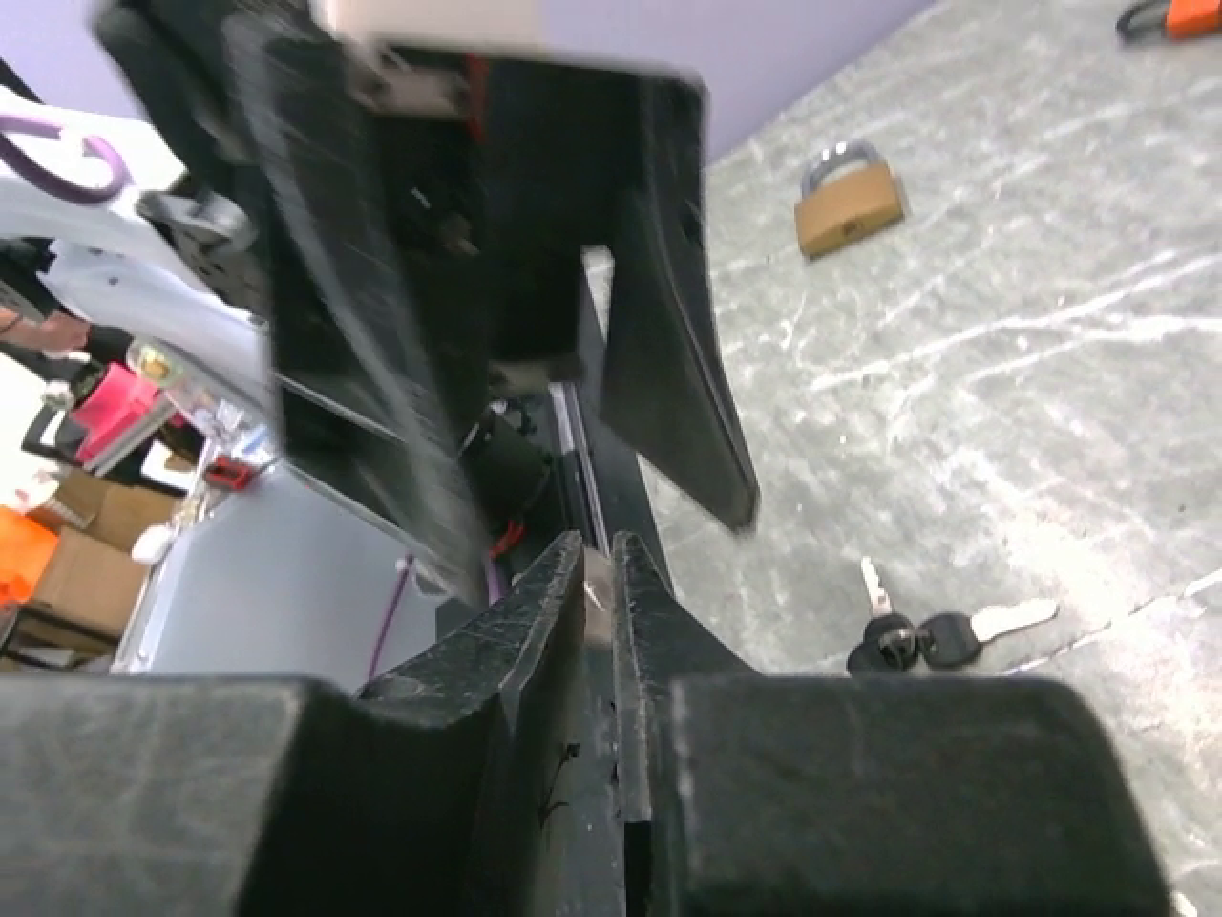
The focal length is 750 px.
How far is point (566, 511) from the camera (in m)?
0.49
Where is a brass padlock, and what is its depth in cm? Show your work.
Location: (846, 209)
Edge pixels: (794, 215), (890, 173)
Size in pixels = √((890 - 794)² + (215 - 173)²) = 105 px
Actual size ≈ 6.6 cm
Distance from the camera = focal length × actual size / size in pixels = 750 × 6.6 / 105 = 47.1 cm
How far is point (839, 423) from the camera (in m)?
0.41
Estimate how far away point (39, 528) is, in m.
2.04
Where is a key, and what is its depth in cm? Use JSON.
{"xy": [951, 639], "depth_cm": 30.4}
